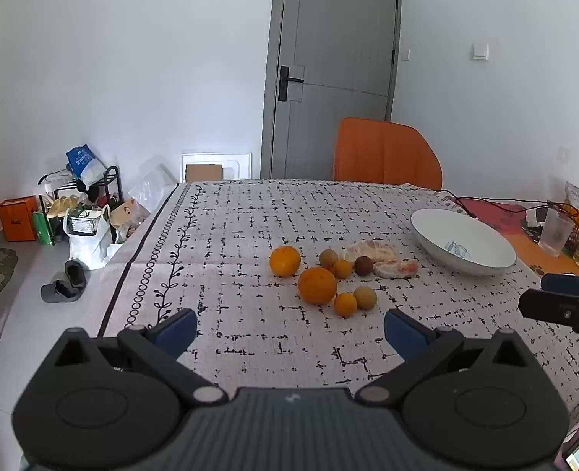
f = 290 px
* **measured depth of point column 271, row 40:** 1.467 m.
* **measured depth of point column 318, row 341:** 0.259 m.
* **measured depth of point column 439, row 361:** 0.068 m.
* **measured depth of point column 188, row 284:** 0.319 m.
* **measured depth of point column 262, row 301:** 0.305 m.
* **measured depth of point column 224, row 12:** 1.331 m.
